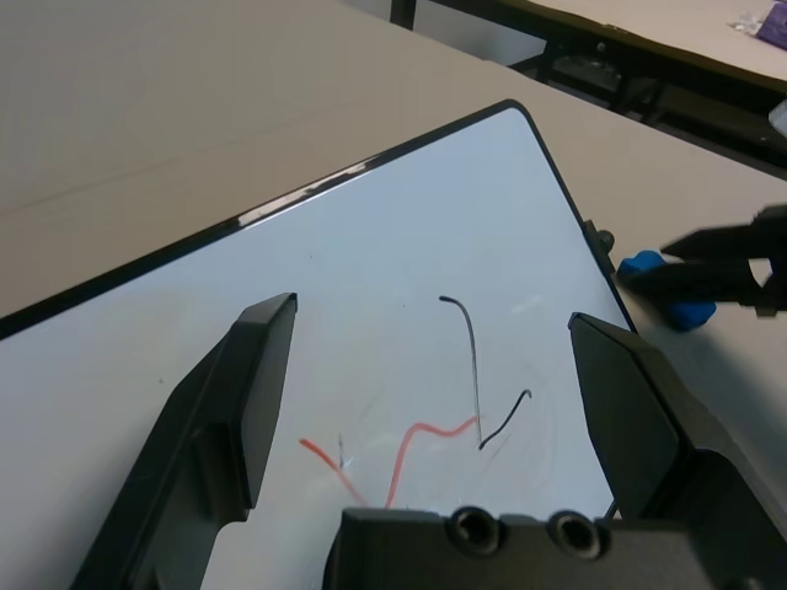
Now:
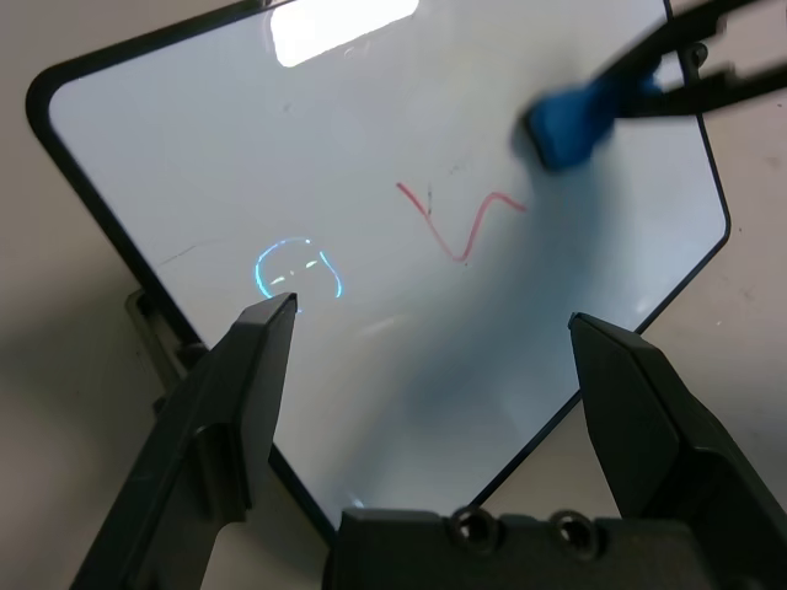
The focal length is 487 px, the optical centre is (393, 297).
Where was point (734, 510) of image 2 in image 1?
on the gripper
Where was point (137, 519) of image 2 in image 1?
on the gripper
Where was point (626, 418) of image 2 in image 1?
on the gripper
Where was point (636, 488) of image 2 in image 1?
on the gripper
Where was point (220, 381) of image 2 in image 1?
on the gripper
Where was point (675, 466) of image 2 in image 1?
on the gripper
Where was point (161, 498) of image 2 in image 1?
on the gripper
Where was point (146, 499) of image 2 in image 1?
on the gripper
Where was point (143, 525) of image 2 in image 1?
on the gripper
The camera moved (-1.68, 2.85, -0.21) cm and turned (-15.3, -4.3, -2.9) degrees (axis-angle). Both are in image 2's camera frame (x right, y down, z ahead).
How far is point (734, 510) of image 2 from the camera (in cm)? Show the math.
Same point in image 1: it moves with the camera, so can't triangulate
Depth ≈ 7.2 cm
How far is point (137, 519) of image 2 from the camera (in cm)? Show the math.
Same point in image 1: it moves with the camera, so can't triangulate
Depth ≈ 6.2 cm
